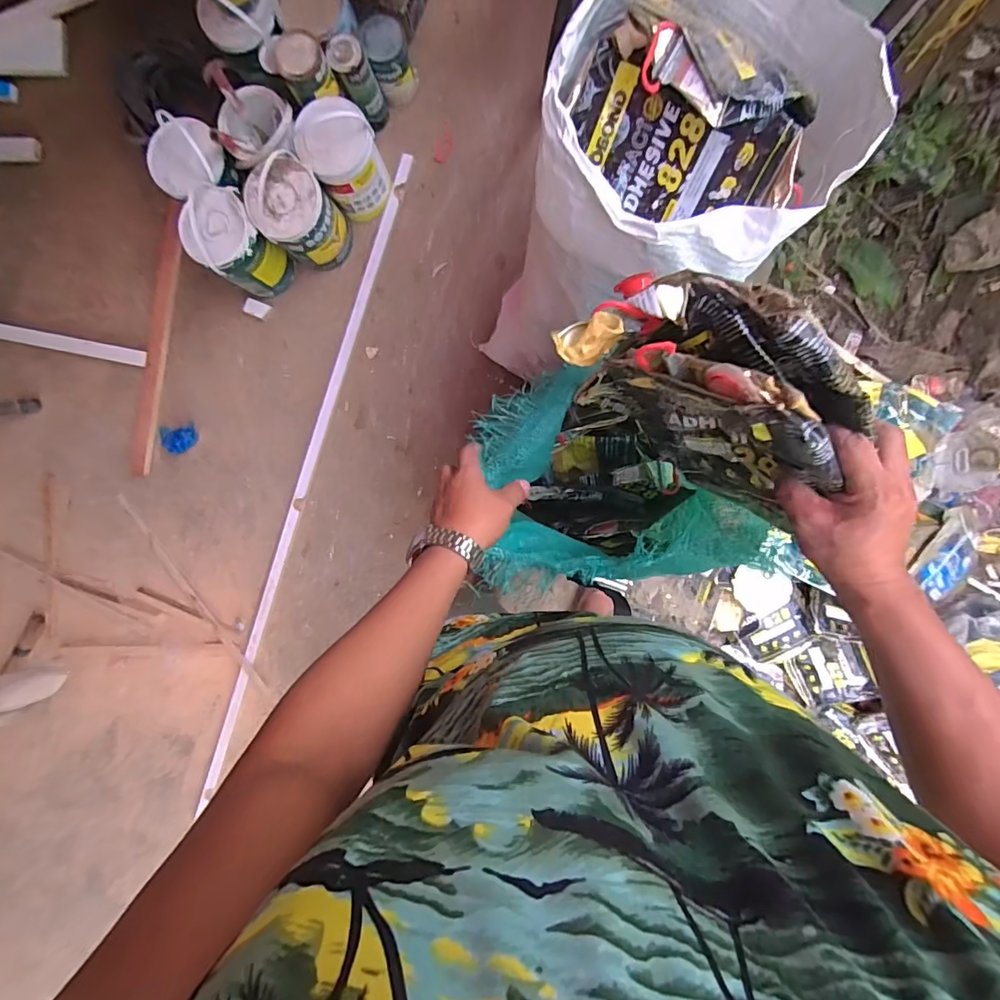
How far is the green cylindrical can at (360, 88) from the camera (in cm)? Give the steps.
Edges: (335, 35), (381, 128)
Actual size ≈ 25.7 cm
Size in the image = sqrt((381 - 335)^2 + (128 - 35)^2) = 104 px
Focal length ≈ 500 px
Distance from the camera = focal length * actual size / size in the image = 500 * 25.7 / 104 = 123.6 cm
